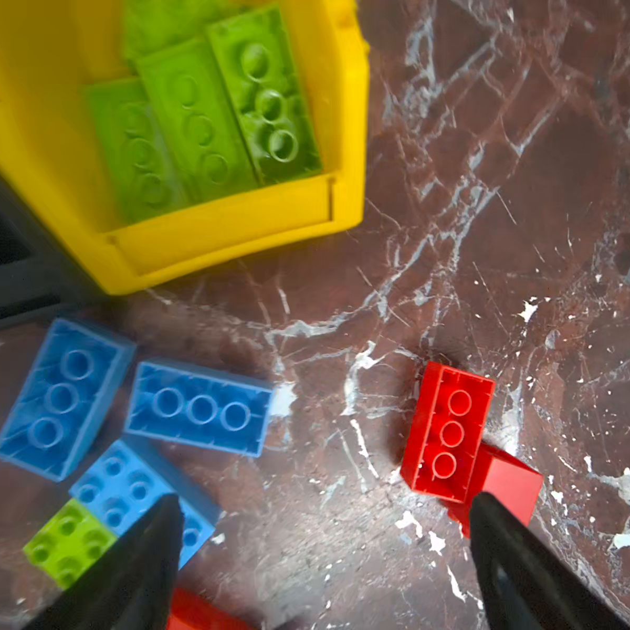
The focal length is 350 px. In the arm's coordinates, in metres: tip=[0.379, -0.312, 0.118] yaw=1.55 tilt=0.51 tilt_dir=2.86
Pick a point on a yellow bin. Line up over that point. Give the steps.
Yellow bin: at (30, 49)
Going straight down, the gripper lands at: (299, 413)
Error right in the image: about -0.101 m
Error up in the image: about 0.139 m
Image right, in the arm's axes = (cos(yaw), sin(yaw)) = (cos(1.55), sin(1.55)) = (0.021, 1.000)
Image up, in the arm's axes = (-sin(yaw), cos(yaw)) = (-1.000, 0.021)
Move = error right * image right + error up * image up = -0.101 * (0.021, 1.000) + 0.139 * (-1.000, 0.021) = (-0.141, -0.098) m
New position = tip + move = (0.379, -0.312) + (-0.141, -0.098) = (0.238, -0.410) m
Length of the move = sqrt((-0.141)^2 + (-0.098)^2) = 0.172 m
Lined up to begin with (within 0.02 m)? 0.172 >= 0.02, so no
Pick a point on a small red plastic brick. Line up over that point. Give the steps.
Small red plastic brick: at (453, 405)
Going straight down, the gripper lands at: (299, 413)
Error right in the image: about 0.081 m
Error up in the image: about 0.007 m
Image right, in the arm's axes = (cos(yaw), sin(yaw)) = (cos(1.55), sin(1.55)) = (0.021, 1.000)
Image up, in the arm's axes = (-sin(yaw), cos(yaw)) = (-1.000, 0.021)
Move = error right * image right + error up * image up = 0.081 * (0.021, 1.000) + 0.007 * (-1.000, 0.021) = (-0.005, 0.081) m
New position = tip + move = (0.379, -0.312) + (-0.005, 0.081) = (0.374, -0.231) m
Length of the move = sqrt((-0.005)^2 + 0.081^2) = 0.081 m
Lined up to begin with (within 0.02 m)? 0.081 >= 0.02, so no
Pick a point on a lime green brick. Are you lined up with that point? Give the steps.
Lime green brick: at (180, 73)
Going straight down, the gripper lands at: (299, 413)
Error right in the image: about -0.056 m
Error up in the image: about 0.151 m
Image right, in the arm's axes = (cos(yaw), sin(yaw)) = (cos(1.55), sin(1.55)) = (0.021, 1.000)
Image up, in the arm's axes = (-sin(yaw), cos(yaw)) = (-1.000, 0.021)
Move = error right * image right + error up * image up = -0.056 * (0.021, 1.000) + 0.151 * (-1.000, 0.021) = (-0.152, -0.053) m
New position = tip + move = (0.379, -0.312) + (-0.152, -0.053) = (0.227, -0.365) m
Length of the move = sqrt((-0.152)^2 + (-0.053)^2) = 0.161 m
Lined up (within 0.02 m)? 0.161 >= 0.02, so no
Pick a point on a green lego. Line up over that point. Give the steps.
Green lego: at (250, 42)
Going straight down, the gripper lands at: (299, 413)
Error right in the image: about -0.025 m
Error up in the image: about 0.159 m
Image right, in the arm's axes = (cos(yaw), sin(yaw)) = (cos(1.55), sin(1.55)) = (0.021, 1.000)
Image up, in the arm's axes = (-sin(yaw), cos(yaw)) = (-1.000, 0.021)
Move = error right * image right + error up * image up = -0.025 * (0.021, 1.000) + 0.159 * (-1.000, 0.021) = (-0.160, -0.022) m
New position = tip + move = (0.379, -0.312) + (-0.160, -0.022) = (0.219, -0.334) m
Length of the move = sqrt((-0.160)^2 + (-0.022)^2) = 0.162 m
Lined up to begin with (within 0.02 m)? 0.162 >= 0.02, so no
